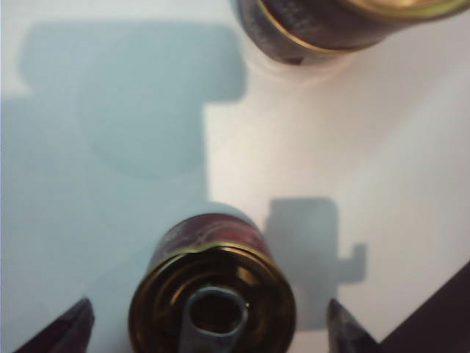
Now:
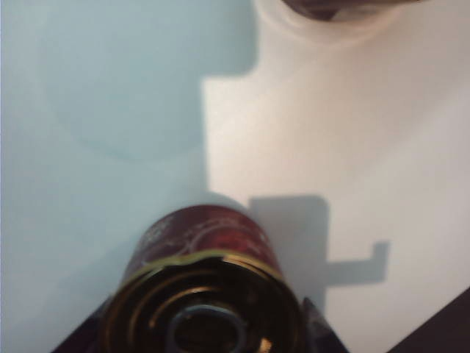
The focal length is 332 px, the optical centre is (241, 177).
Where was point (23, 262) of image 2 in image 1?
[59, 266]
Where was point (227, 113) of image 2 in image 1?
[224, 138]
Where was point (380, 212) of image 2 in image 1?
[357, 217]
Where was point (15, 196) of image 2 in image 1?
[55, 210]
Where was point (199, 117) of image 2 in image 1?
[202, 142]
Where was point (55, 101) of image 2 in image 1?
[90, 134]
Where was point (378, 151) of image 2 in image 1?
[350, 165]
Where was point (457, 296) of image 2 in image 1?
[435, 292]
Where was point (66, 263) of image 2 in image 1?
[95, 266]
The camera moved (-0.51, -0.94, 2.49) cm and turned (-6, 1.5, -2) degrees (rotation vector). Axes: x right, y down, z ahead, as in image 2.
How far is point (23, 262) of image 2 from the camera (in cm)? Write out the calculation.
Same point in image 1: (59, 266)
Lens distortion: small
With the camera's turn undone = (59, 266) rotated by (6, -1.5, 2) degrees = (49, 224)
Shift in y = 224 - 262 = -38 px
Pixels from centre = 224 - 177 = 47 px
Depth = (focal length × move down - pixels from centre × move ahead) / shift = (332 × (-0.94) - 47 × 2.49) / (-38) = (-312.08 - 117.03) / (-38) = -429.11 / (-38) = 11.3 cm
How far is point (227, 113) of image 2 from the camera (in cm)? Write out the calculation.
Same point in image 1: (224, 138)
Lens distortion: small
With the camera's turn undone = (224, 138) rotated by (6, -1.5, 2) degrees = (217, 101)
Shift in y = 101 - 113 = -12 px
Pixels from centre = 101 - 177 = -76 px
Depth = (focal length × move down - pixels from centre × move ahead) / shift = (332 × (-0.94) - (-76) × 2.49) / (-12) = (-312.08 - (-189.24)) / (-12) = -122.84 / (-12) = 10.2 cm
